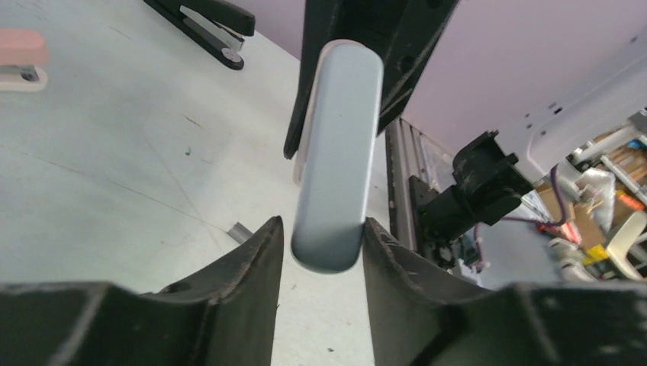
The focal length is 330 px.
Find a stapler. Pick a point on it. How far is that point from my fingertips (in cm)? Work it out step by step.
Where the fingertips would meet: at (321, 223), depth ≈ 14.9 cm
Stapler: at (23, 51), depth ≈ 23.6 cm
Ahead = object depth - fingertip depth = 23.6 - 14.9 = 8.7 cm
Right of the fingertips ≈ -21.7 cm
Down from the fingertips ≈ -11.4 cm
Straight-line distance = sqrt(ahead^2 + right^2 + down^2) = sqrt(8.7^2 + (-21.7)^2 + (-11.4)^2) = 26.0 cm
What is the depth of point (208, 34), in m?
0.449
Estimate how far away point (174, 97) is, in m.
0.348
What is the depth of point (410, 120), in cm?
72.2
